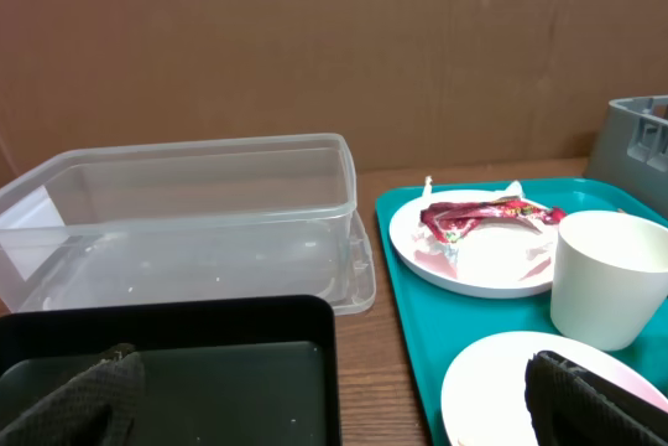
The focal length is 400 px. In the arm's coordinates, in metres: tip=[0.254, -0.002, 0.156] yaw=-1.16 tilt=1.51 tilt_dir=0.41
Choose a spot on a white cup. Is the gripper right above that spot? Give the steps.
White cup: at (616, 299)
Spot straight below the gripper: below the image
Error right in the image ≈ 0.182 m
Error up in the image ≈ 0.137 m
Image right, in the arm's axes = (cos(yaw), sin(yaw)) = (cos(-1.16), sin(-1.16)) = (0.399, -0.917)
Image up, in the arm's axes = (-sin(yaw), cos(yaw)) = (0.917, 0.399)
Move = error right × image right + error up × image up = 0.182 × (0.399, -0.917) + 0.137 × (0.917, 0.399) = (0.198, -0.112) m
Goal = tip + move = (0.254, -0.002) + (0.198, -0.112) = (0.452, -0.114) m
Distance to move = √(0.198² + (-0.112)²) = 0.227 m
Lined up (within 0.02 m)? 0.227 ≥ 0.02, so no
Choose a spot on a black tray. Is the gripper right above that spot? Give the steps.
Black tray: at (238, 353)
Spot straight below the gripper: below the image
Error right in the image ≈ -0.081 m
Error up in the image ≈ 0.156 m
Image right, in the arm's axes = (cos(yaw), sin(yaw)) = (cos(-1.16), sin(-1.16)) = (0.399, -0.917)
Image up, in the arm's axes = (-sin(yaw), cos(yaw)) = (0.917, 0.399)
Move = error right × image right + error up × image up = -0.081 × (0.399, -0.917) + 0.156 × (0.917, 0.399) = (0.111, 0.137) m
Goal = tip + move = (0.254, -0.002) + (0.111, 0.137) = (0.365, 0.135) m
Distance to move = √(0.111² + 0.137²) = 0.176 m
Lined up (within 0.02 m)? 0.176 ≥ 0.02, so no
